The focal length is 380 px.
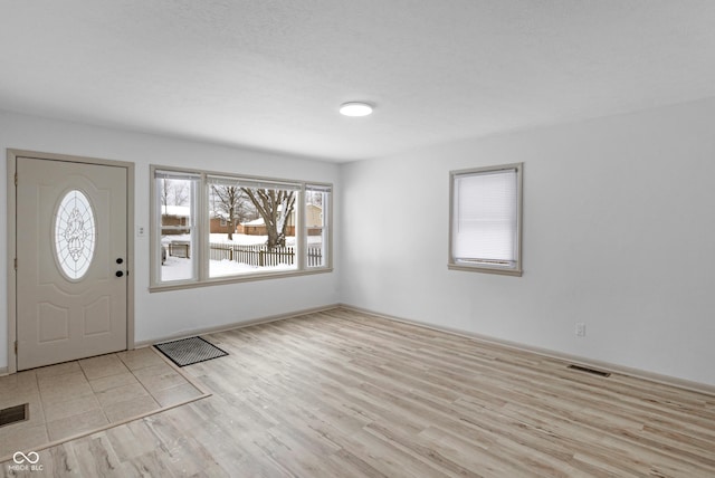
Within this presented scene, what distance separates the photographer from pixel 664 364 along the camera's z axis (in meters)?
3.60

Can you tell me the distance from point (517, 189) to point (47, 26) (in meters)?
4.37

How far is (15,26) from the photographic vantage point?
7.00 ft

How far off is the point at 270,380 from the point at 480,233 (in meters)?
3.06

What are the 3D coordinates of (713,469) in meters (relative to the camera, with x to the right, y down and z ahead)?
(2.14, 1.39, 2.31)

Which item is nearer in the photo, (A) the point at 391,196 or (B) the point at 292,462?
(B) the point at 292,462

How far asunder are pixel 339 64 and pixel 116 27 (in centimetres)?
132

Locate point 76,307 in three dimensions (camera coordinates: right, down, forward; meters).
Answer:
(-3.03, 0.74, 4.14)

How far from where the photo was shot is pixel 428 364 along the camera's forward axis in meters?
4.04

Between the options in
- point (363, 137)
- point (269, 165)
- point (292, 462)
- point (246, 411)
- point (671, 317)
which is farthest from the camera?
point (269, 165)

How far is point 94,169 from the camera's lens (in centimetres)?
422

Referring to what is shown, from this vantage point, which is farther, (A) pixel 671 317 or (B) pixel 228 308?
(B) pixel 228 308

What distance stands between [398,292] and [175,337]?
3.12 metres

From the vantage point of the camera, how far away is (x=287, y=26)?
2.14 meters

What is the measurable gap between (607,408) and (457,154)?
3.25 m

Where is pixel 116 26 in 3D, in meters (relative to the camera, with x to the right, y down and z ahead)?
(-1.35, -1.19, 2.15)

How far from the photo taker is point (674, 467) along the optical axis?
2328 mm

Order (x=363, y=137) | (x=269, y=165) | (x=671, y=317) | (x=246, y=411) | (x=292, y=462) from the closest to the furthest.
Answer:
1. (x=292, y=462)
2. (x=246, y=411)
3. (x=671, y=317)
4. (x=363, y=137)
5. (x=269, y=165)

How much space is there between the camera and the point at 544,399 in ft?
10.6

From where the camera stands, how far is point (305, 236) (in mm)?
6363

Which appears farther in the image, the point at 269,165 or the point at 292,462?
the point at 269,165

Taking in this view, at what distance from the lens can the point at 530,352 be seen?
14.5ft

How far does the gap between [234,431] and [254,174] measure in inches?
147
